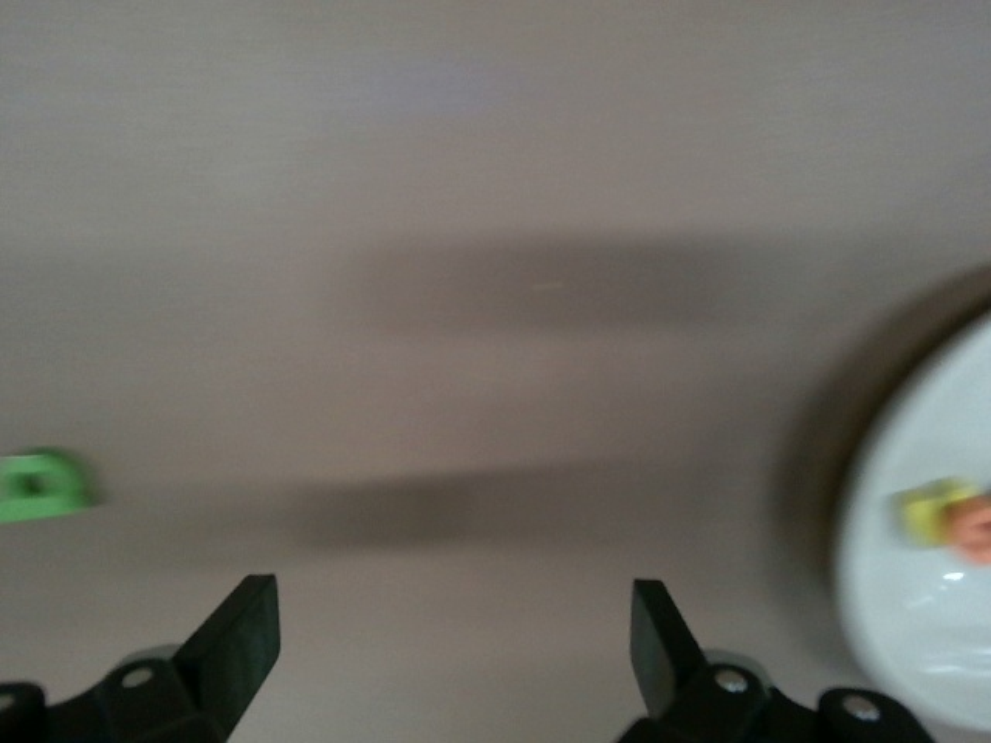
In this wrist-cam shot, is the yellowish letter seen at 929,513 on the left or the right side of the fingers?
Pretty sure it's right.
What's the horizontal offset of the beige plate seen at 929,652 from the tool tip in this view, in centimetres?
Approximately 19 centimetres to the right.
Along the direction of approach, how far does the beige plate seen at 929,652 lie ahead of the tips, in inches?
Approx. 3 inches.
